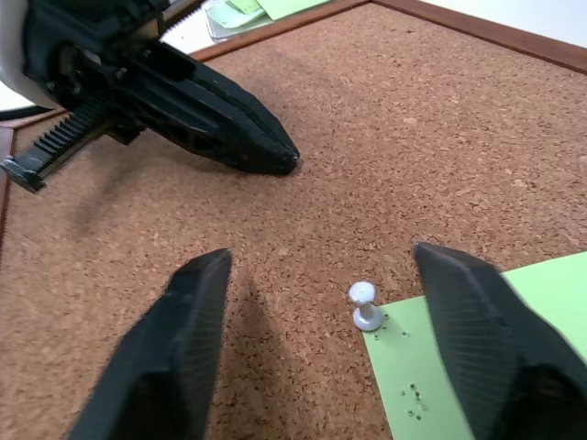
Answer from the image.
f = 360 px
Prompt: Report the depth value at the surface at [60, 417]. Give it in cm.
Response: 9.4

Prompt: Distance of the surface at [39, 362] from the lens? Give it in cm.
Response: 10.6

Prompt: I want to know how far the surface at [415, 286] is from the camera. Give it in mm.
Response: 104

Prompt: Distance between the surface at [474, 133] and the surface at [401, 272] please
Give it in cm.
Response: 7.7

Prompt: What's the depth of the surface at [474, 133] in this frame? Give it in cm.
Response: 14.7

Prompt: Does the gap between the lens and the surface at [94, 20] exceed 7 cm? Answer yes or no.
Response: yes

